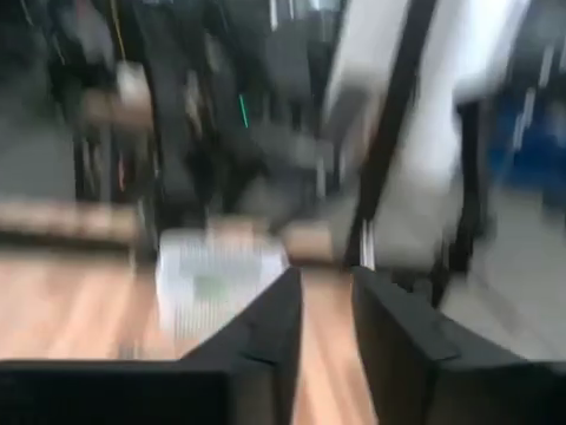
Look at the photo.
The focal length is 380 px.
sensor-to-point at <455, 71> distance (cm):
365.8
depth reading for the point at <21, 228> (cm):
70.8
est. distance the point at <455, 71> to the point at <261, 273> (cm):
374.8
